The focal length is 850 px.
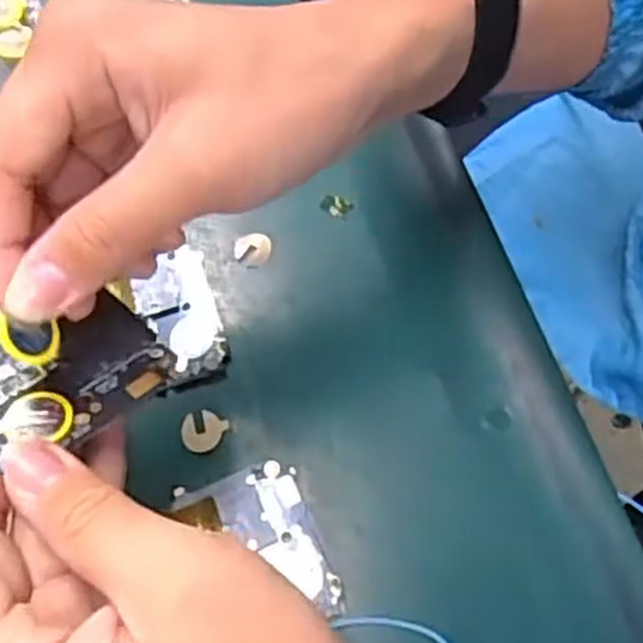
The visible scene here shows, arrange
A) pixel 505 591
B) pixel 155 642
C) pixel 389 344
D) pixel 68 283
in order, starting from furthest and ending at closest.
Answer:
pixel 389 344, pixel 505 591, pixel 68 283, pixel 155 642

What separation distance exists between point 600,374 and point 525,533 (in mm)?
232

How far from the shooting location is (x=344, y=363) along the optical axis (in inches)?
15.55

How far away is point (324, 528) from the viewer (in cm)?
36.5

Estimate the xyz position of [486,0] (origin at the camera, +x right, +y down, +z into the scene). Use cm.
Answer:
(5.6, -10.9, 27.7)

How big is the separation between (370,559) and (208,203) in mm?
185

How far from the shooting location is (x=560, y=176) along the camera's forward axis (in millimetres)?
592

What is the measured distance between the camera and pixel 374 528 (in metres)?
0.366

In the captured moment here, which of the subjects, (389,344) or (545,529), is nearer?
(545,529)

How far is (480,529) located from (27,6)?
32.2cm

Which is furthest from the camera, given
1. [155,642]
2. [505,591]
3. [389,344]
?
[389,344]

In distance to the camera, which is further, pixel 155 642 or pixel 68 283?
pixel 68 283

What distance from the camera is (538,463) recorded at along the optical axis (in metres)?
0.370

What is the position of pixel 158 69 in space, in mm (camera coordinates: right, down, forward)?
(-45, -70, 229)

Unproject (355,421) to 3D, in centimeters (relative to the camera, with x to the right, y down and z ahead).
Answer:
(1.5, 4.3, 38.4)

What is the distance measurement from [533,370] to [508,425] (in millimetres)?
29

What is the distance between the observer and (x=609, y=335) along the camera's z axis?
57.0 cm

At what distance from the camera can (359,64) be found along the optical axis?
24.9 cm

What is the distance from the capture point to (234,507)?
1.198ft

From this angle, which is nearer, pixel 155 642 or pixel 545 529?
pixel 155 642

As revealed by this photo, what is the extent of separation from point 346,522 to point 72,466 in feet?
0.482

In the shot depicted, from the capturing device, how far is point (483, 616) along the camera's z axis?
1.153 ft

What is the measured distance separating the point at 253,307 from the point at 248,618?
0.638 ft
